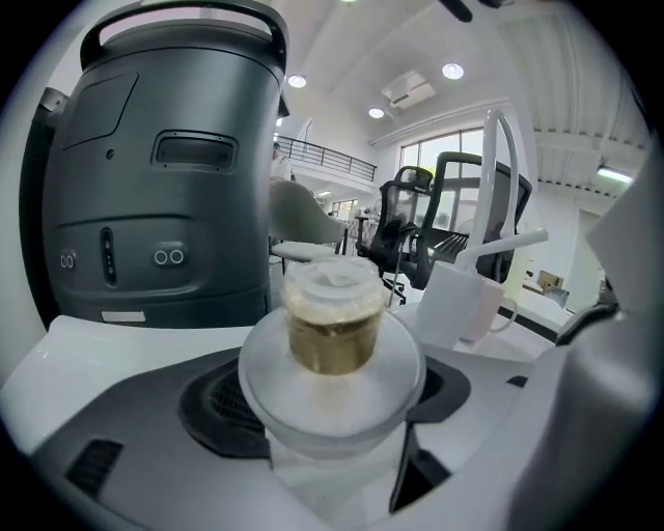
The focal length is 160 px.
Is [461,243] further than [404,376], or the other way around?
[461,243]

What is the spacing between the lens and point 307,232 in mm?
677

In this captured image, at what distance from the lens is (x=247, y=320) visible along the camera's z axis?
0.274 metres

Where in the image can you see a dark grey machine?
(156, 176)

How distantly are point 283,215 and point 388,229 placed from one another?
2.558 ft

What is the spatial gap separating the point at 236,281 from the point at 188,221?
0.123 meters

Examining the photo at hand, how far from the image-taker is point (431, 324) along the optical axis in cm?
13.5

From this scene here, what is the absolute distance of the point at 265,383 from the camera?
0.204 ft

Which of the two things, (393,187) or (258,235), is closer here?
(258,235)

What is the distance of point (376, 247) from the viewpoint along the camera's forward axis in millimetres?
1171

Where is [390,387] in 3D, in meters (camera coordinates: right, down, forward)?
(0.029, 0.060, 0.063)

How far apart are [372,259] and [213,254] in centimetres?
115.1

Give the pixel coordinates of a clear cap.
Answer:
(332, 311)

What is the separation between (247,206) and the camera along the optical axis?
0.767 feet

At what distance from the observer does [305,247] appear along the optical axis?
0.756m

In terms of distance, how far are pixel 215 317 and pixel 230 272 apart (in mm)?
87

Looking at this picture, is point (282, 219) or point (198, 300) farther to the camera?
point (282, 219)

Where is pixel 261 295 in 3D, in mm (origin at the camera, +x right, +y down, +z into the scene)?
(-139, 59, 298)

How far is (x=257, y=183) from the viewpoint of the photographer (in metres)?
0.241
